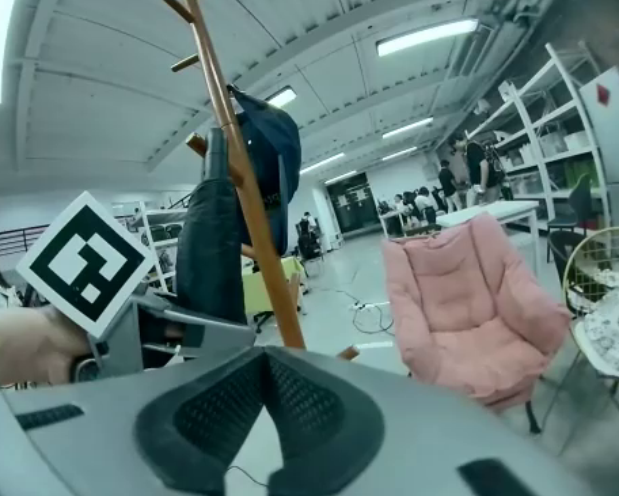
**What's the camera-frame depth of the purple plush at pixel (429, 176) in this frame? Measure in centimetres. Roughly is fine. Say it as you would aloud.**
purple plush not found

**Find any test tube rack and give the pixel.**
not in the image

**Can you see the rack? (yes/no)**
yes

